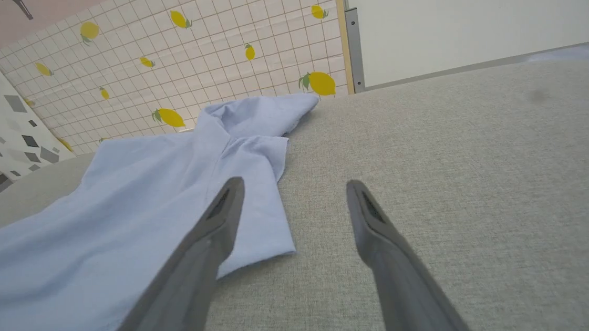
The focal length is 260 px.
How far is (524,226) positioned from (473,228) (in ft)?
0.10

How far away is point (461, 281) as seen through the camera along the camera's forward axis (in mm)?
144

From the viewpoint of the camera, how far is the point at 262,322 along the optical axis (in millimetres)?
144

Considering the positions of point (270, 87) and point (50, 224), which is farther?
point (270, 87)

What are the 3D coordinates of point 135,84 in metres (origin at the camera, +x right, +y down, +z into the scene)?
(-0.572, -0.292, 0.902)

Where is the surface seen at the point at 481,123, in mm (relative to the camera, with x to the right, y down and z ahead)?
(182, -41, 254)

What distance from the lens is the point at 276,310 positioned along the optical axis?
147mm

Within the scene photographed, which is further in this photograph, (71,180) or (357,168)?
(71,180)

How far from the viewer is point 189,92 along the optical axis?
0.91m

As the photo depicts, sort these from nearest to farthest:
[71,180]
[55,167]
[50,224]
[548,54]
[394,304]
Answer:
1. [394,304]
2. [50,224]
3. [71,180]
4. [55,167]
5. [548,54]

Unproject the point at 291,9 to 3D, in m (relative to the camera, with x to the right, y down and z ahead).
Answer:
(-0.008, -0.449, 0.730)

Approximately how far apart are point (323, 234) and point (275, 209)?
0.143 ft

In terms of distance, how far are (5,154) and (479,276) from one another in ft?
6.01

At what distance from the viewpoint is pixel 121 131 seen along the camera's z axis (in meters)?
1.03

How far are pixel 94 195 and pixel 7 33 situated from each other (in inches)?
42.12

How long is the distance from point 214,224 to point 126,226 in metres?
0.19

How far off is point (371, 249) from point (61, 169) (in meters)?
0.54

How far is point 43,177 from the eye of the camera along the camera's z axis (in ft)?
1.34

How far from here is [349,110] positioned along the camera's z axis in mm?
332

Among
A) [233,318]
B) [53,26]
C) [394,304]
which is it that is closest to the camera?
[394,304]

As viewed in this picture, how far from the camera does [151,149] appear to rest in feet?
1.12

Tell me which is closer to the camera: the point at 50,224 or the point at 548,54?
the point at 50,224

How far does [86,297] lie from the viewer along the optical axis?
0.582ft
